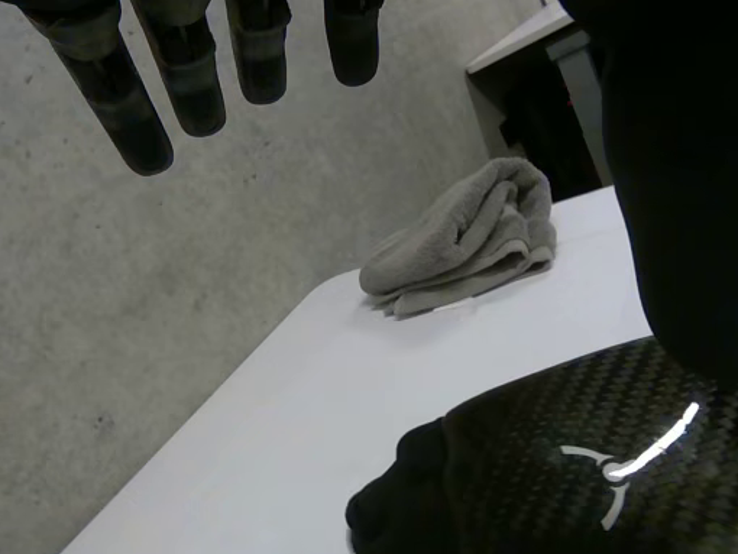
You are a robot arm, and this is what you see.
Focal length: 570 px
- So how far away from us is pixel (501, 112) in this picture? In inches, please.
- 72.3 in from the camera.
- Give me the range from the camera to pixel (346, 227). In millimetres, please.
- It's 1090 mm away.
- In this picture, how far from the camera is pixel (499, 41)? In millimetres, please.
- About 1979 mm.
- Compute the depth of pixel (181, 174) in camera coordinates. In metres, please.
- The depth is 0.821 m.
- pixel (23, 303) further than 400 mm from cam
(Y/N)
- Y.
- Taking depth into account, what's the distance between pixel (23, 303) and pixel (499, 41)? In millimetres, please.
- Estimated: 1800 mm.
